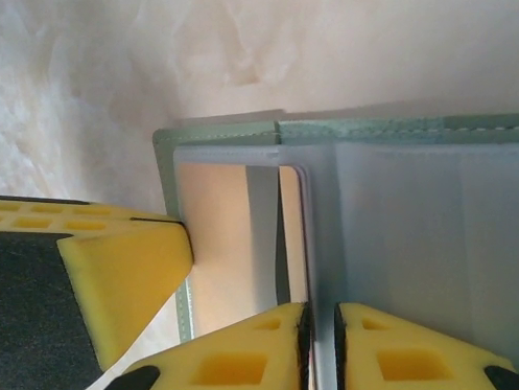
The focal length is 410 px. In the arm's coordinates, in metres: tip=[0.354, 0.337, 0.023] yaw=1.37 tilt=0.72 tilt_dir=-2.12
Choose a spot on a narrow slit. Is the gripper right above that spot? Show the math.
Narrow slit: at (319, 331)
Where the gripper would land: (329, 318)
Error right in the picture ≈ -0.003 m
Error up in the picture ≈ -0.005 m
Picture right, in the arm's axes = (cos(yaw), sin(yaw)) = (cos(1.37), sin(1.37)) = (0.199, 0.980)
Picture up, in the arm's axes = (-sin(yaw), cos(yaw)) = (-0.980, 0.199)
Move = error right · picture right + error up · picture up = -0.003 · (0.199, 0.980) + (-0.005) · (-0.980, 0.199) = (0.004, -0.004) m
Target = tip + move = (0.354, 0.337) + (0.004, -0.004) = (0.358, 0.333) m
Distance to move = √(0.004² + (-0.004)²) = 0.006 m
Lined up (within 0.02 m)? 0.006 < 0.02, so yes
